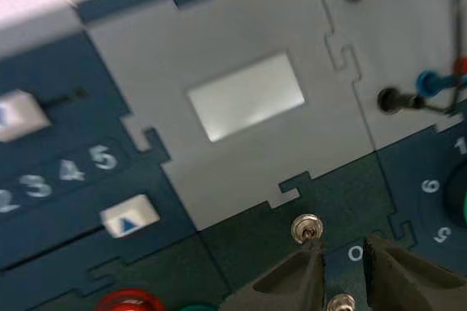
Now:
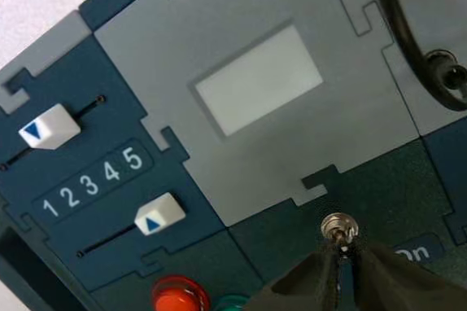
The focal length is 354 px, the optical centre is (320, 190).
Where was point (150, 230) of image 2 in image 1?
[123, 232]
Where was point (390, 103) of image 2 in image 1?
[355, 124]
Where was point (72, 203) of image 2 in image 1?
[5, 208]
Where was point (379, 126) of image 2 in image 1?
[345, 141]
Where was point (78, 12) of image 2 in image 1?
[74, 8]
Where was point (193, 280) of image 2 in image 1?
[149, 293]
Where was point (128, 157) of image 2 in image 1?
[100, 156]
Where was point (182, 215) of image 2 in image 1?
[156, 217]
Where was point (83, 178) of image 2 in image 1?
[27, 178]
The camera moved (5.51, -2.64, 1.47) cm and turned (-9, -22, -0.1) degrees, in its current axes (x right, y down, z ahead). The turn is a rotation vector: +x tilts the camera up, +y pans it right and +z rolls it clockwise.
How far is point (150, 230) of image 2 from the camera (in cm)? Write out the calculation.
Same point in image 1: (123, 232)
Lens distortion: small
With the camera's turn undone = (123, 232) rotated by (9, 22, 0.1) degrees = (277, 174)
Parallax in x = 277 - 150 = 127 px
Pixels from centre = 277 - 320 = -43 px
Depth = (focal length * move right - pixels from centre * move ahead) / parallax = (354 * 5.51 - (-43) * 1.47) / 127 = (1950.54 - (-63.21)) / 127 = 2013.75 / 127 = 15.9 cm
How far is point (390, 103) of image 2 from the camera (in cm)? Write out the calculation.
Same point in image 1: (355, 124)
Lens distortion: small
With the camera's turn undone = (355, 124) rotated by (9, 22, 0.1) degrees = (511, 51)
Parallax in x = 511 - 390 = 121 px
Pixels from centre = 511 - 320 = 191 px
Depth = (focal length * move right - pixels from centre * move ahead) / parallax = (354 * 5.51 - 191 * 1.47) / 121 = (1950.54 - 280.77) / 121 = 1669.77 / 121 = 13.8 cm
